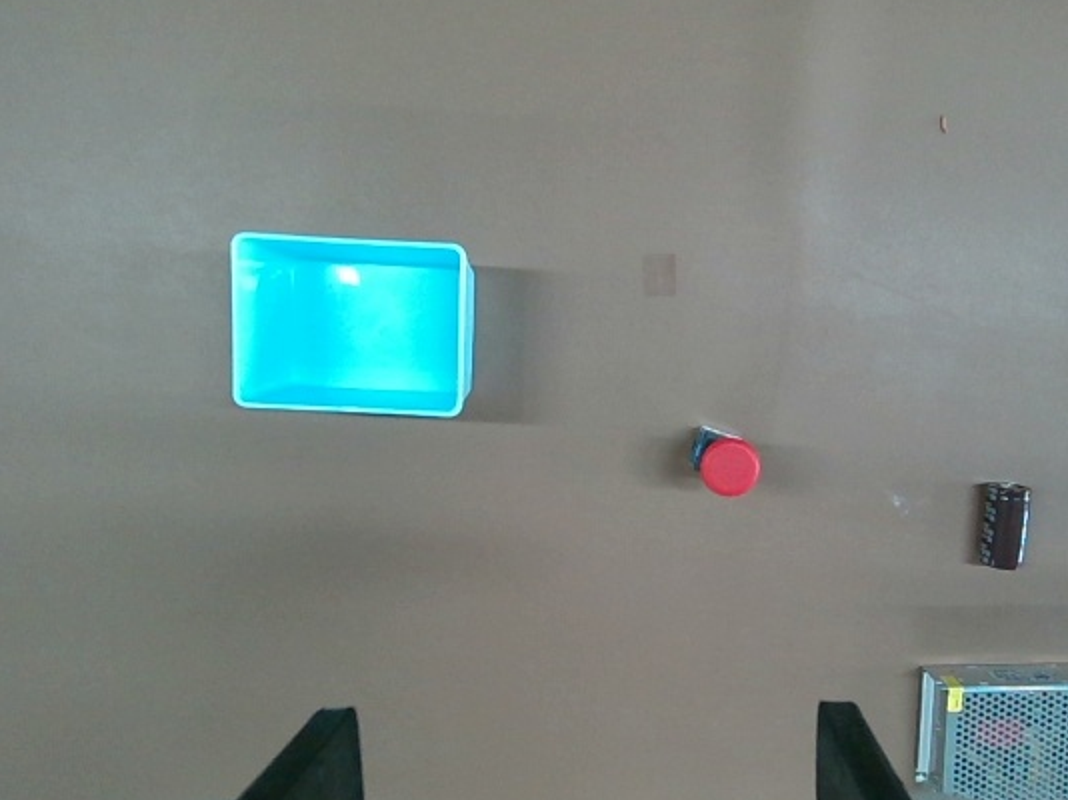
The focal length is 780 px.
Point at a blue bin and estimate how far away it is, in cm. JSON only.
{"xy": [345, 323], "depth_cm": 55.1}
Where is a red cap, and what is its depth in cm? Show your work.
Location: (731, 463)
Edges: (701, 467), (761, 467)
Size in the image = 761 - 701 = 60 px
True size: about 3.9 cm
Distance from the camera = focal length * true size / size in the image = 780 * 3.9 / 60 = 50.7 cm
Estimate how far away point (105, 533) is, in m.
0.563
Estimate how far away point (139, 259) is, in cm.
54.0
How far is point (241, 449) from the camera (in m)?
0.560
